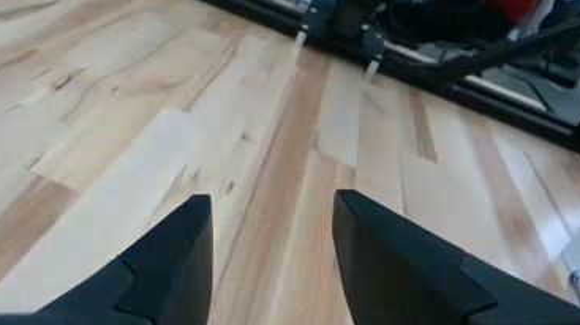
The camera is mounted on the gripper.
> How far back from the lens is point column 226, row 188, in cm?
37.0 centimeters
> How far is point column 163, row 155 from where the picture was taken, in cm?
37.2 centimeters
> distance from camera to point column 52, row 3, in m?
0.519 meters
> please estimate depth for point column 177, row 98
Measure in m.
0.451 meters
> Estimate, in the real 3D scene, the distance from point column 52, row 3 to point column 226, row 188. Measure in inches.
12.7 inches
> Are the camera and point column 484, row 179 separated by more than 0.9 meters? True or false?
false
